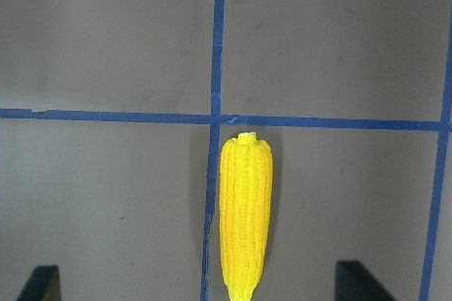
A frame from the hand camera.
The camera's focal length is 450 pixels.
Determine whether the gripper is lined up with the corn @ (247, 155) to a tolerance of 30 mm.
Answer: no
Robot, how far forward along the approach axis is the corn from your fingertips in millimetres?
Answer: 264
